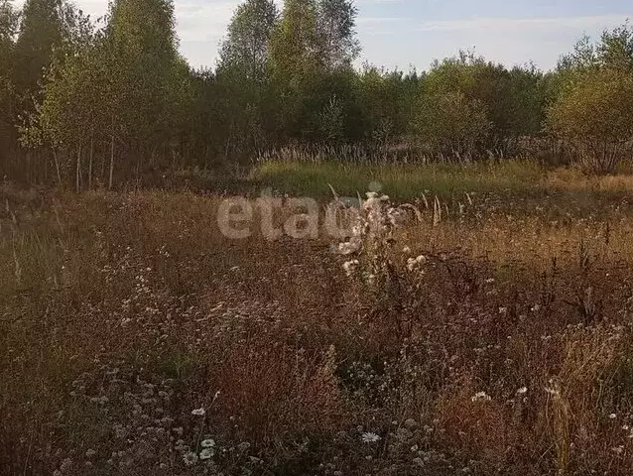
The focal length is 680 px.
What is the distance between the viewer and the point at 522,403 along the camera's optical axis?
4112 millimetres

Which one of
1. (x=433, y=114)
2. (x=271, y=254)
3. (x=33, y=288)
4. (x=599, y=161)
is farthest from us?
(x=433, y=114)

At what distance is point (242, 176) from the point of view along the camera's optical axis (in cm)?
2232

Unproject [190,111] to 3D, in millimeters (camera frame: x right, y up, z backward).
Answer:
(-5060, 5100, -26951)

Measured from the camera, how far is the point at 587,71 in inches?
1081

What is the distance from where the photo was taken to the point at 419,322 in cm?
531

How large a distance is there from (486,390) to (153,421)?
6.94 feet

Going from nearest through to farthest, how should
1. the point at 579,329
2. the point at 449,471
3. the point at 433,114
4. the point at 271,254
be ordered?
the point at 449,471 → the point at 579,329 → the point at 271,254 → the point at 433,114

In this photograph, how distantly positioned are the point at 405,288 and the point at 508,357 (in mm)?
1204

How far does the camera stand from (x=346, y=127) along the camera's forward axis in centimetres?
3215

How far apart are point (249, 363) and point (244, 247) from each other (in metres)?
4.04

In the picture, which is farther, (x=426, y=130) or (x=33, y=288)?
(x=426, y=130)

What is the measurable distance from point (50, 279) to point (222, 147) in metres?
22.9

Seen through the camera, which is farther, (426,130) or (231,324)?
(426,130)

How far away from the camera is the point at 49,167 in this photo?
24519mm

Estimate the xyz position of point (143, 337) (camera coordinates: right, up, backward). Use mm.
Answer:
(-1295, -744, -5042)

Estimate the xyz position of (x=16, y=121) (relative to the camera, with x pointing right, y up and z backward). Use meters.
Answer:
(-10.84, 4.21, -24.03)

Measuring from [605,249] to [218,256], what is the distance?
423cm

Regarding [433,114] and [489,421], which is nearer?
[489,421]

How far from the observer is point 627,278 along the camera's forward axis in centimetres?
654

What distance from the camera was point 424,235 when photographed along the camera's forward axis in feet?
27.2

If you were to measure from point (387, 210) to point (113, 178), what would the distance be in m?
15.7

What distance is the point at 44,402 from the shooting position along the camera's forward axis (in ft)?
12.9
